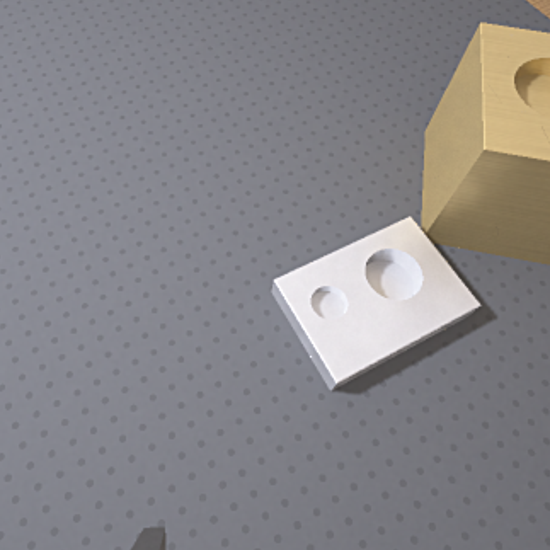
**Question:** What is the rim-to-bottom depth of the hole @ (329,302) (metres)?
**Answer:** 0.006 m.

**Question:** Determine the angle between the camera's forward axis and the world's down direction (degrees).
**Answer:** 27 degrees.

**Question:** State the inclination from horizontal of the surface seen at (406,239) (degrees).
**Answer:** 0 degrees.

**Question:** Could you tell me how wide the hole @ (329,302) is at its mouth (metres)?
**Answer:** 0.018 m.

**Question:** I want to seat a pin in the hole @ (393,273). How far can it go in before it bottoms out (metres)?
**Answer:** 0.012 m.

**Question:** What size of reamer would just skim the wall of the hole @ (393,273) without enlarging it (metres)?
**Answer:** 0.029 m.

